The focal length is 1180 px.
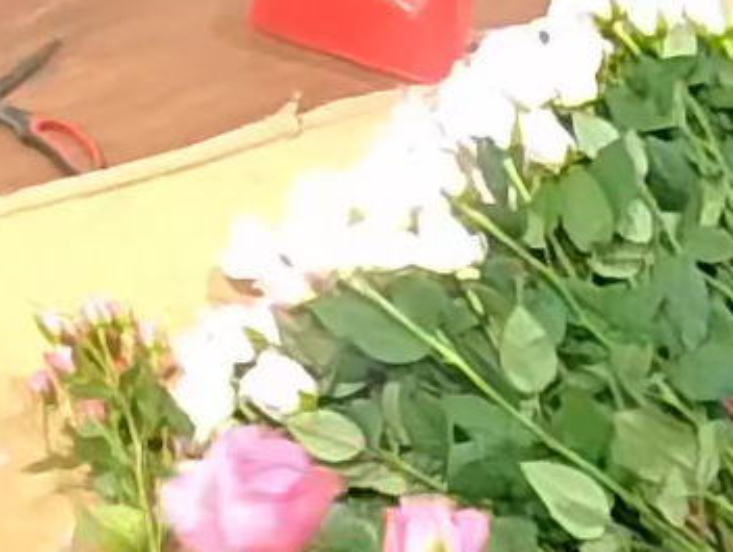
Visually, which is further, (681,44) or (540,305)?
(681,44)

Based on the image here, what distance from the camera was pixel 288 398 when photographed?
75.9 centimetres

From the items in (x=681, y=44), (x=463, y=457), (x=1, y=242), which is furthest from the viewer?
(x=681, y=44)

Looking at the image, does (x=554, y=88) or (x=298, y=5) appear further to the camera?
(x=298, y=5)

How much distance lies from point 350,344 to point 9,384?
0.831ft

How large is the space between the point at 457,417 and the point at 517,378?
0.051 meters

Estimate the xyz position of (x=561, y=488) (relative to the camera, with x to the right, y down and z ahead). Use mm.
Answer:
(114, 125, 706)

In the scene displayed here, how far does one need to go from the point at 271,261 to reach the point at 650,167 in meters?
0.292

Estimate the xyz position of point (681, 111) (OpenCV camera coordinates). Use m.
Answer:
(0.250, -0.131, 0.951)

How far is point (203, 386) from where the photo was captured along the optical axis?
810 mm

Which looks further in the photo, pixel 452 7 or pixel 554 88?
pixel 452 7

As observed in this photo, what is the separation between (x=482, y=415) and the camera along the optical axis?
72.8 centimetres

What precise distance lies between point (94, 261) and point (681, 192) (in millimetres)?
437

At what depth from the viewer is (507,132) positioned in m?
0.842

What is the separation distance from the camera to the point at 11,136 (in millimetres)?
981

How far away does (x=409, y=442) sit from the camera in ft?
2.439

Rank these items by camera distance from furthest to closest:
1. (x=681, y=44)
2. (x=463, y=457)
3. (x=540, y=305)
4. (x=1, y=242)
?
(x=681, y=44) > (x=1, y=242) > (x=540, y=305) > (x=463, y=457)

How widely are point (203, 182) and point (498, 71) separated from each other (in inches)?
10.07

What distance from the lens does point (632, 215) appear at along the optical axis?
0.815 meters

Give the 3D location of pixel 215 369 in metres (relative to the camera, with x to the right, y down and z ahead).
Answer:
(-0.105, 0.065, 0.818)

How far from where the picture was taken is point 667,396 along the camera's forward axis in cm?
76.9

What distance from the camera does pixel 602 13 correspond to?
1013 mm

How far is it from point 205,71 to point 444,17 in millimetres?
225
